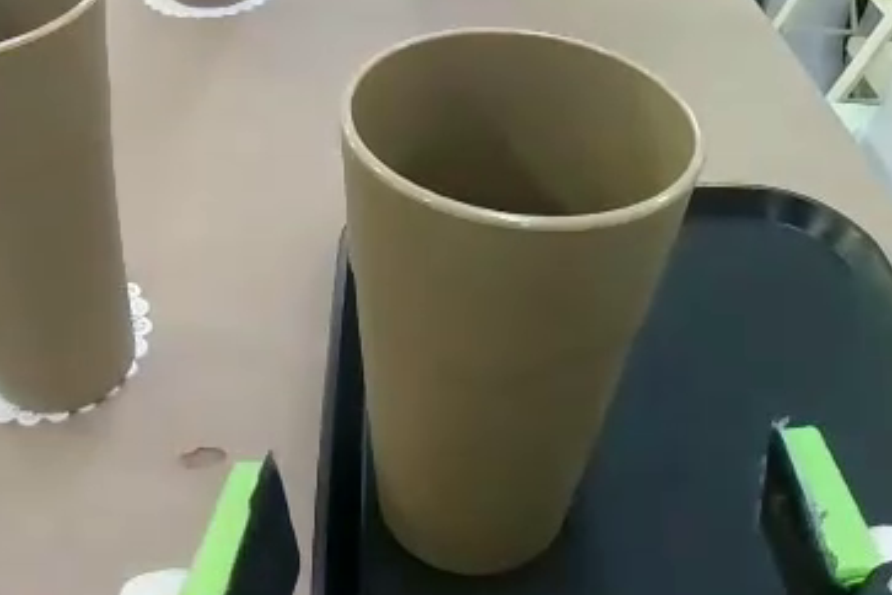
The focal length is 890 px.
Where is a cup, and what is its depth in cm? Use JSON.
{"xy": [519, 168], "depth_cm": 25.8}
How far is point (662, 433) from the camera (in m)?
0.327
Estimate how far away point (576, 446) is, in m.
0.235
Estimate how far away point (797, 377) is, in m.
0.360
